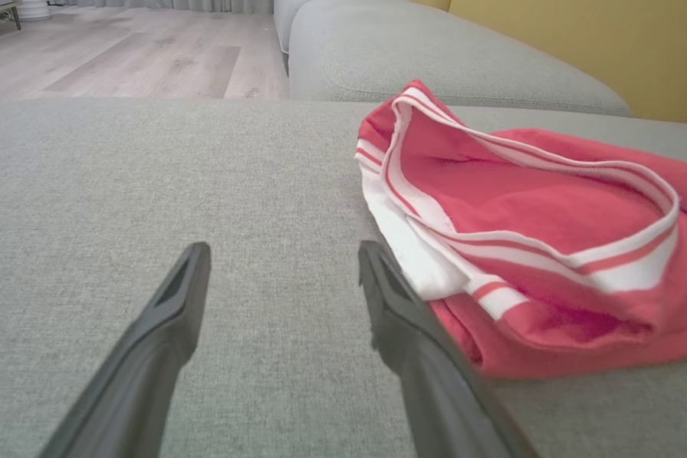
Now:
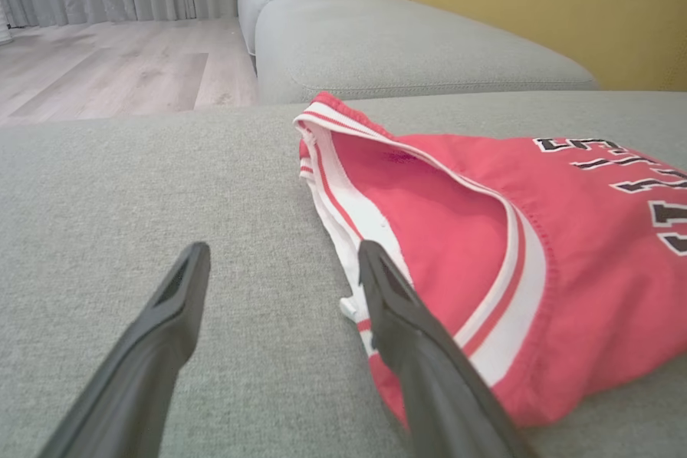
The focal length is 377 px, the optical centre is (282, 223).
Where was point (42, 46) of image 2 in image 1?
[79, 25]
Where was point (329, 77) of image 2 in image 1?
[365, 79]
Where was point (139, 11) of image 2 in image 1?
[176, 0]
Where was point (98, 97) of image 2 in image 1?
[130, 80]
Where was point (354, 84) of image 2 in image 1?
[390, 88]
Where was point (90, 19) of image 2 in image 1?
[128, 3]
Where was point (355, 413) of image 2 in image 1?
[391, 376]
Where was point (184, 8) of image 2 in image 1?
[220, 0]
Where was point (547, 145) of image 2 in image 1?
hidden
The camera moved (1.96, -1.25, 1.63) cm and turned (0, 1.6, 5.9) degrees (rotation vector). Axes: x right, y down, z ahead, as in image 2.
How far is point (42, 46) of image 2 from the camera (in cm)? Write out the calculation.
Match in image 1: (79, 25)
Lens distortion: small
With the camera's turn undone = (79, 25) rotated by (0, -1.6, -5.9) degrees = (45, 45)
Shift in x = 45 − 42 = 3 px, too small to triangulate
Estimated depth ≈ 249.2 cm
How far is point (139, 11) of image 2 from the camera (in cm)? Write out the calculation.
Match in image 1: (176, 0)
Lens distortion: small
With the camera's turn undone = (176, 0) rotated by (0, -1.6, -5.9) degrees = (142, 11)
Shift in x = 142 − 139 = 3 px, too small to triangulate
Estimated depth ≈ 317.1 cm
